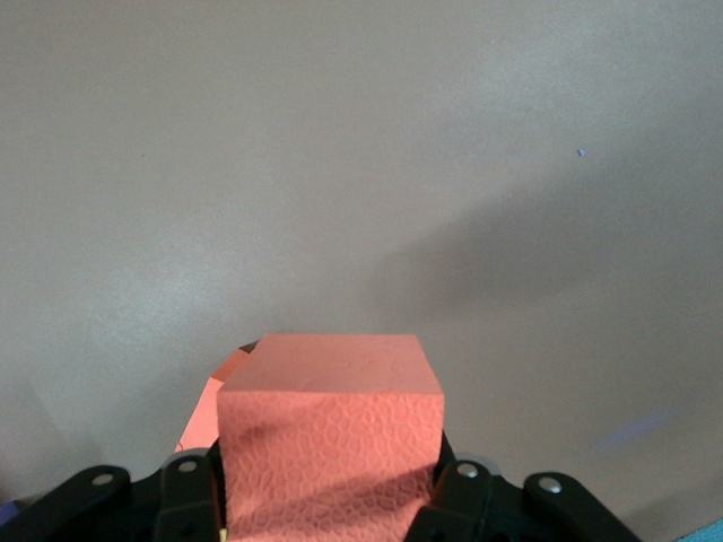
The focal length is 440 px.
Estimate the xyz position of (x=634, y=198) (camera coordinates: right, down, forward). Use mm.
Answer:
(193, -56, 311)

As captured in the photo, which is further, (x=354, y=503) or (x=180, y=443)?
(x=180, y=443)

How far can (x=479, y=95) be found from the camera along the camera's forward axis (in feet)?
0.99

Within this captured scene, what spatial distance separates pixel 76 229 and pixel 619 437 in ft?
1.45

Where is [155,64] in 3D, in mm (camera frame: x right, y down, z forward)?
(-146, -147, 303)

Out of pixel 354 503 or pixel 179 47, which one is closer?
pixel 354 503

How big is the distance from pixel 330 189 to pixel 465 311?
0.439 feet

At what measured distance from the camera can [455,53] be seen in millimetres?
299

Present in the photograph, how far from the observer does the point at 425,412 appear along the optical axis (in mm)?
115

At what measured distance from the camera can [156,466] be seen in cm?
34.9

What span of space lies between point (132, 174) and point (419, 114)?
0.21m

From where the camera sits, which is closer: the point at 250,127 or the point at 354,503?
the point at 354,503

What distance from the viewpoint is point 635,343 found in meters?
0.33

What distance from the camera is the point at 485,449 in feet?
1.12

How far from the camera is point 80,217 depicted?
1.049 feet

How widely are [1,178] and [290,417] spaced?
0.34 meters

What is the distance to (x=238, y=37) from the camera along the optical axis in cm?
29.9

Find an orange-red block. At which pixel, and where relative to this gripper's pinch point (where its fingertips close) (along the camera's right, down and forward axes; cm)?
[328, 435], offset (0.1, -2.0, -4.9)
